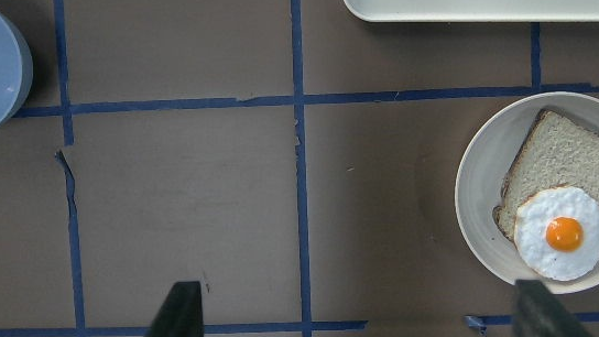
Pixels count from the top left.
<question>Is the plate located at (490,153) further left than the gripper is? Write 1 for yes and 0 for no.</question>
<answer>0</answer>
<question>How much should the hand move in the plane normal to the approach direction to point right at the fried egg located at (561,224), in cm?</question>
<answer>right by 22.1 and down by 8.7</answer>
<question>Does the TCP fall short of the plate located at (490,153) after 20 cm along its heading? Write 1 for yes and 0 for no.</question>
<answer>1</answer>
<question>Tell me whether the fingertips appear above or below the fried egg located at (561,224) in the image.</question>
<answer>below</answer>
